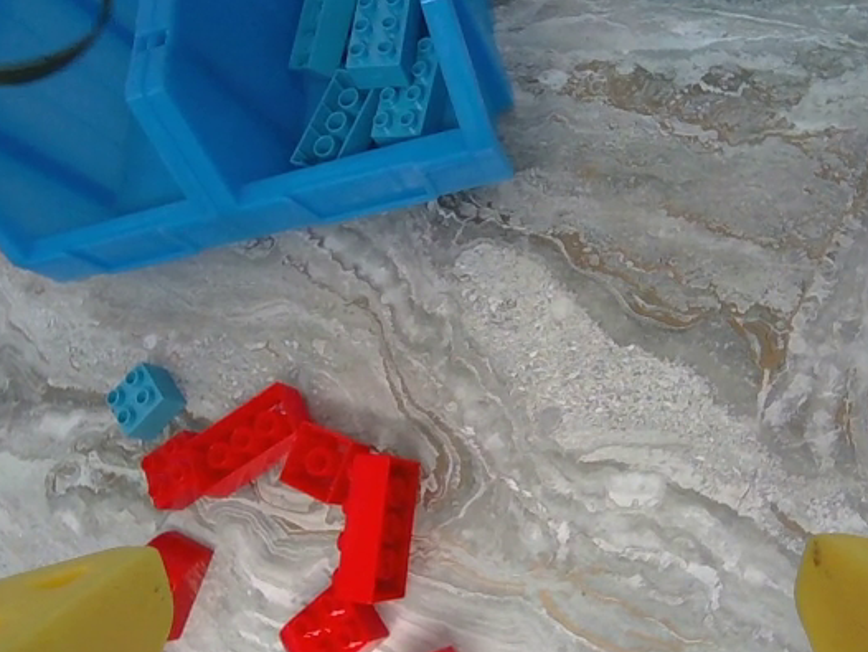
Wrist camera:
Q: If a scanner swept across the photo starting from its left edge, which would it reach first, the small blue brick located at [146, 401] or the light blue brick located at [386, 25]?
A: The small blue brick
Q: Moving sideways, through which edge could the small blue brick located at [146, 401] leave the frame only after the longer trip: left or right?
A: Right
